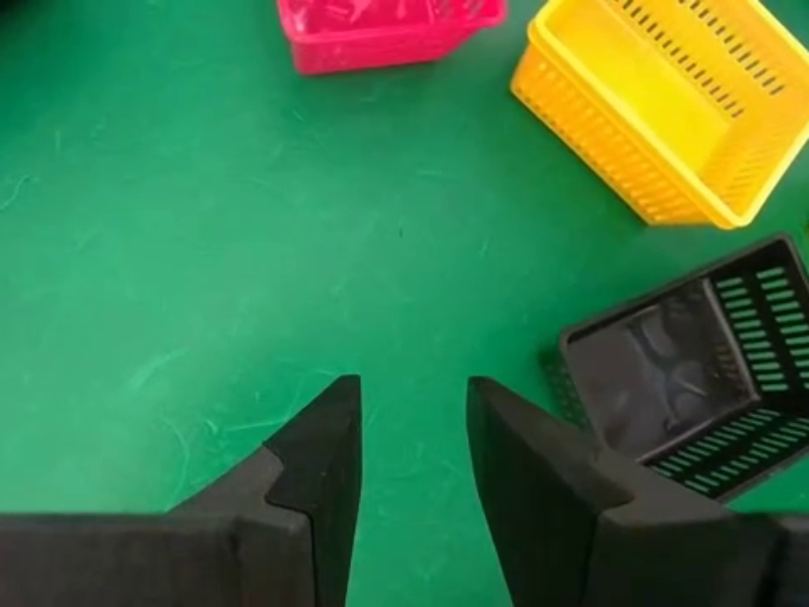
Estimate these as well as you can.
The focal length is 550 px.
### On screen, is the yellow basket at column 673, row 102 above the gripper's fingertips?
Yes.

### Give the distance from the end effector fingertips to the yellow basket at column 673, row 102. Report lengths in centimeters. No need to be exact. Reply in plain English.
The fingertips are 34 cm from the yellow basket at column 673, row 102.

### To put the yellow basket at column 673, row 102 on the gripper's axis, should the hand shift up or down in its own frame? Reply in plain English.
In the end effector's frame, pointing straight at the yellow basket at column 673, row 102 requires the gripper to move up.

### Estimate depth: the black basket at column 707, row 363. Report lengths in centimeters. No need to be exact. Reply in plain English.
Roughly 34 cm from the viewpoint.

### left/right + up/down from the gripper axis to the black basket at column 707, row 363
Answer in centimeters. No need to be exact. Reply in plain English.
To line the gripper up with the black basket at column 707, row 363 in its own frame, it should move 21 cm to the right and 9 cm down.

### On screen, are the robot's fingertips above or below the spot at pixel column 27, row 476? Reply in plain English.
In the frame, the robot's fingertips are above the spot at pixel column 27, row 476.

